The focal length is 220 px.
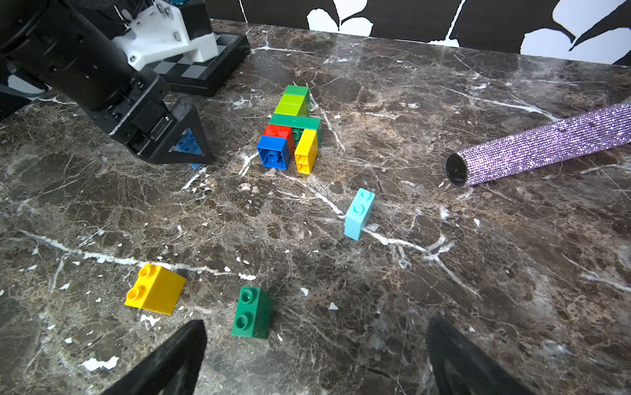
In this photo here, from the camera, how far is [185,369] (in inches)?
3.25

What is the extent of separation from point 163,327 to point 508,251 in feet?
1.06

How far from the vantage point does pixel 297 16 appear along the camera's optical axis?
18.71 inches

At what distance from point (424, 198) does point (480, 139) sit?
4.67 inches

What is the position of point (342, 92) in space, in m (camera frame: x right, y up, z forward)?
(0.048, 0.161, 0.348)

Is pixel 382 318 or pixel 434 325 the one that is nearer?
pixel 434 325

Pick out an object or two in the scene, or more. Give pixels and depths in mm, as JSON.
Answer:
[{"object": "dark green brick", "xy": [251, 313], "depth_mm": 162}]

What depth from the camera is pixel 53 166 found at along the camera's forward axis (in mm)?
319

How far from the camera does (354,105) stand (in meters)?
0.33

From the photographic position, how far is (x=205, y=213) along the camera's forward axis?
25.6 centimetres

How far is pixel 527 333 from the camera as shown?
0.572 ft

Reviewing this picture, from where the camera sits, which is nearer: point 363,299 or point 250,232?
point 363,299

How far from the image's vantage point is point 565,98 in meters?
0.30

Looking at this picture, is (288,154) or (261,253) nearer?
(261,253)

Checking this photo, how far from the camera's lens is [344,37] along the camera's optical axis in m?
0.43

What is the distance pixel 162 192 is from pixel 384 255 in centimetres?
27.2

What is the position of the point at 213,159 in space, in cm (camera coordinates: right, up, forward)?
(-13.2, 5.4, 29.8)

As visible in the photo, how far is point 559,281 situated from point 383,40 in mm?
421
